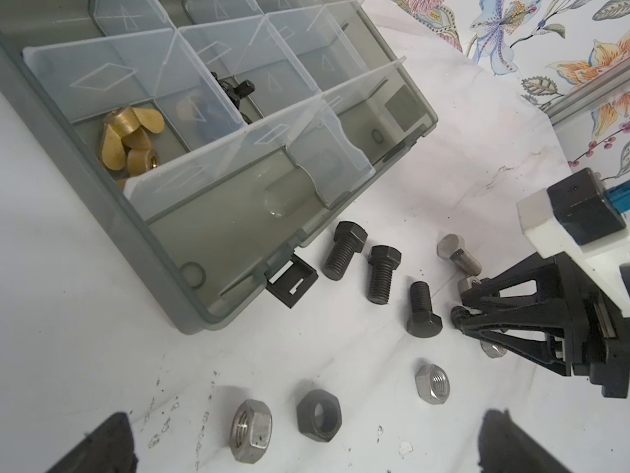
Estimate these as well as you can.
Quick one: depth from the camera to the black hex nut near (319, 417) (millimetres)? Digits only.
206
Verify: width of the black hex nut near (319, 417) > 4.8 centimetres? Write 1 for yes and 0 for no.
0
